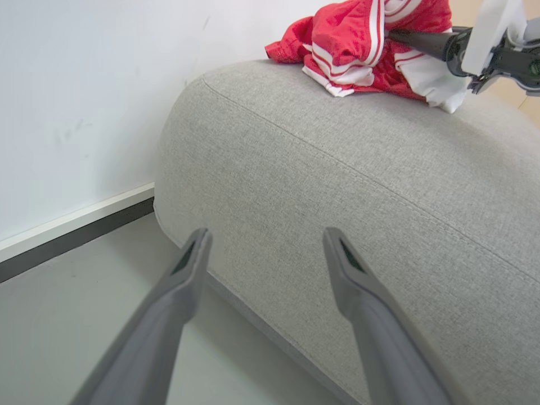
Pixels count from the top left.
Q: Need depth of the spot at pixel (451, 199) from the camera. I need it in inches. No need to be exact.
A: 9
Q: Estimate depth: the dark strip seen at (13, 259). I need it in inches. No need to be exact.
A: 15
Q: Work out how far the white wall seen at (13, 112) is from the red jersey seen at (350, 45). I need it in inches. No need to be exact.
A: 15
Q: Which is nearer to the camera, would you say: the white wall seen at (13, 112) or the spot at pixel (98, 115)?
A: white wall seen at (13, 112)
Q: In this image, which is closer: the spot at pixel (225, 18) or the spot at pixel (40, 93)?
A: spot at pixel (40, 93)
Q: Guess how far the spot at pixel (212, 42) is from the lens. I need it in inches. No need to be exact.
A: 19
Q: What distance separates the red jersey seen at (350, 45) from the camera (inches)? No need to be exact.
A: 12
